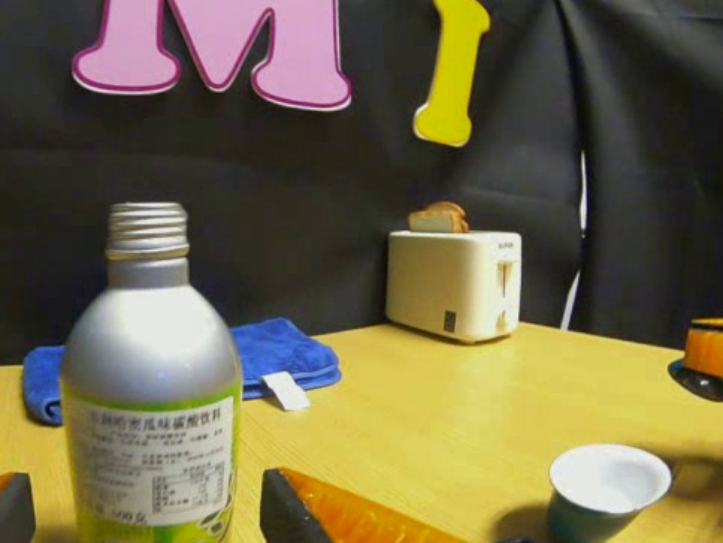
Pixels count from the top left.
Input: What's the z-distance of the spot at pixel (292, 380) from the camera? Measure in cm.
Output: ~39.6 centimeters.
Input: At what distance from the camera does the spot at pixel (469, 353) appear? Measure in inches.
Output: ~21.0 inches.
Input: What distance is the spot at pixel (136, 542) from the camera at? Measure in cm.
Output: ~10.8 centimeters.
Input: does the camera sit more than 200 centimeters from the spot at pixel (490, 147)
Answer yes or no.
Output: No.
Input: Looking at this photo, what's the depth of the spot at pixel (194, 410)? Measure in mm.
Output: ~113 millimeters.
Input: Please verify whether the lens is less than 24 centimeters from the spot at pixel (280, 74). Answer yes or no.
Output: No.
